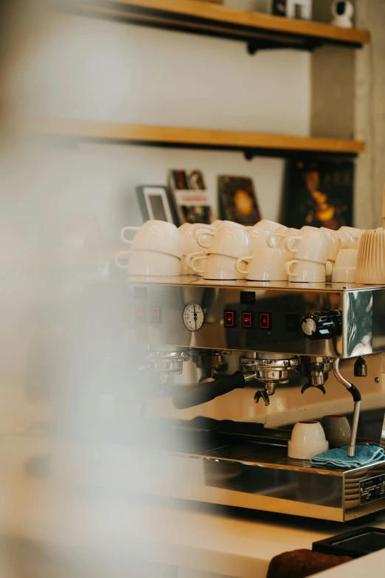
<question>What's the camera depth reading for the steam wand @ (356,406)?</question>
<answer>about 2.36 m</answer>
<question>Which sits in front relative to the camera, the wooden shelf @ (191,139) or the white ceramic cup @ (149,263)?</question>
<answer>the white ceramic cup</answer>
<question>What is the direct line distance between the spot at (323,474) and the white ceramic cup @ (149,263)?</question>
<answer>about 0.58 m</answer>
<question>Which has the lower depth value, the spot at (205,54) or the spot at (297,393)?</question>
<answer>the spot at (297,393)</answer>
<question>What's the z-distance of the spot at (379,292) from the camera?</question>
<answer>about 2.34 m</answer>
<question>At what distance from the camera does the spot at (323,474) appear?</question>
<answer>about 2.31 m</answer>
